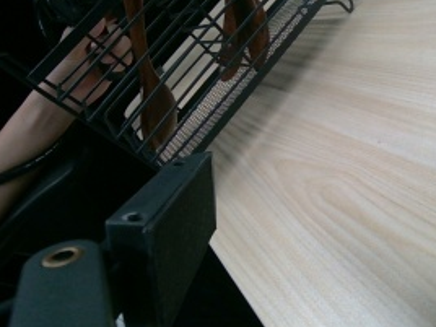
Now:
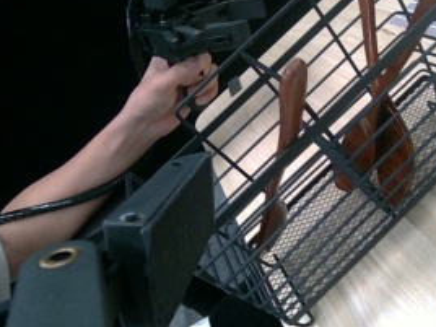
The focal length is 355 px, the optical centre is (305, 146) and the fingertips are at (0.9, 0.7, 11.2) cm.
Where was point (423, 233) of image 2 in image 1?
[296, 94]
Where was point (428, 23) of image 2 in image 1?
out of view
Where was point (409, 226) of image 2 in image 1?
[280, 93]
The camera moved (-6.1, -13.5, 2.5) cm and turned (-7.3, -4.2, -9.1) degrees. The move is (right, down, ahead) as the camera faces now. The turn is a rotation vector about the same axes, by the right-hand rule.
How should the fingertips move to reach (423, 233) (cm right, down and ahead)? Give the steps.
Match in image 1: (296, 94)
Lens distortion: small
With the camera's turn undone = (296, 94) rotated by (7.3, 4.2, 9.1) degrees = (334, 48)
Parallax in y = 48 − 233 = -185 px
Pixels from centre = 48 − 146 = -98 px
Depth = (focal length × move down − pixels from centre × move ahead) ÷ parallax = (355 × (-13.5) − (-98) × 2.5) ÷ (-185) = (-4792.5 − (-245)) ÷ (-185) = -4547.5 ÷ (-185) = 24.6 cm
Right of the camera = (x − centre x) × depth ÷ focal length = (423 − 305) × 24.6 ÷ 355 = 8.2 cm
Down from the camera = (y − centre y) × depth ÷ focal length = (233 − 146) × 24.6 ÷ 355 = 6.0 cm
Offset = (right, down, depth) − fingertips = (8.2, 6.0, 24.6) − (0.9, 0.7, 11.2) = (7.3, 5.3, 13.4) cm
Is that point where the fingertips would close? no
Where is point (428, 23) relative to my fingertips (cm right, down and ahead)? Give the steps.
Match in image 1: out of view, so can't triangulate
Depth ≈ 16.9 cm
Right of the camera = (x − centre x) × depth ÷ focal length = (428 − 305) × 16.9 ÷ 355 = 5.9 cm
Down from the camera = (y − centre y) × depth ÷ focal length = (23 − 146) × 16.9 ÷ 355 = -5.9 cm
Offset = (right, down, depth) − fingertips = (5.9, -5.9, 16.9) − (0.9, 0.7, 11.2) = (5.0, -6.6, 5.7) cm
Is that point where the fingertips would close? no
